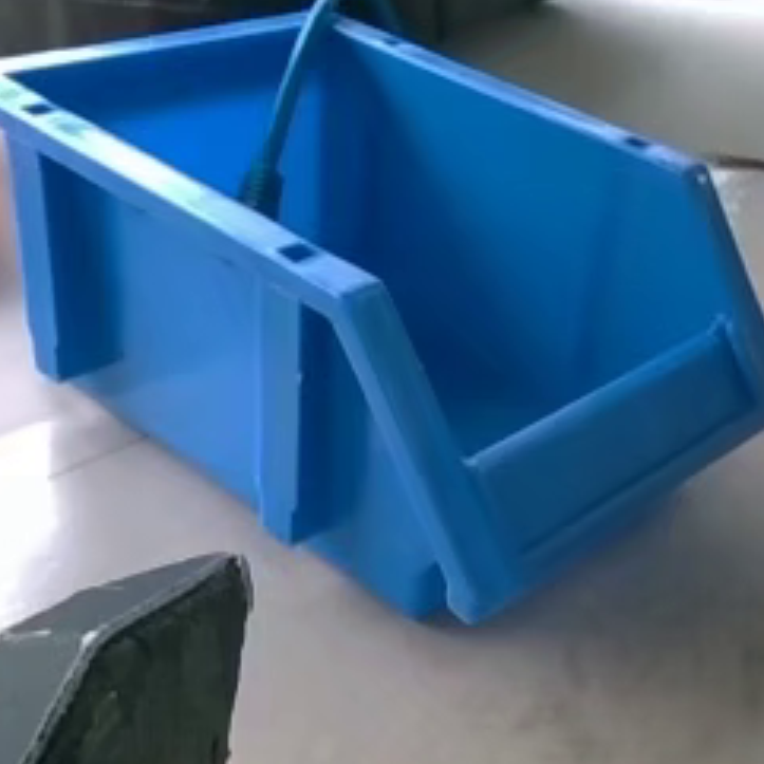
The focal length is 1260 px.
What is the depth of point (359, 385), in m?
0.211
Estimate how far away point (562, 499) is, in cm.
23.3
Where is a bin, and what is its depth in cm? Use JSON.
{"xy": [559, 366], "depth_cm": 30.1}
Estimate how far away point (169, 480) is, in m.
0.295
